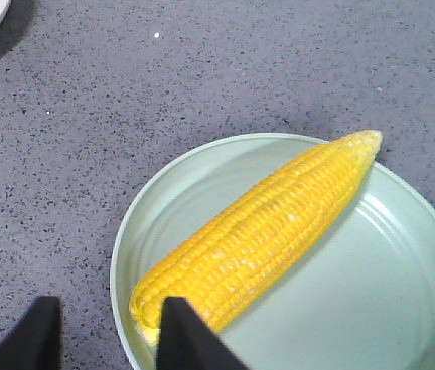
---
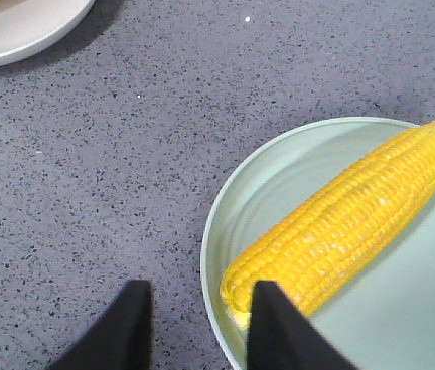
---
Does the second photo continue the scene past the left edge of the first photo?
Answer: yes
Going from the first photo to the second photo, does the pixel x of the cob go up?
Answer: yes
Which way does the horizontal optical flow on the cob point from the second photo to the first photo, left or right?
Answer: left
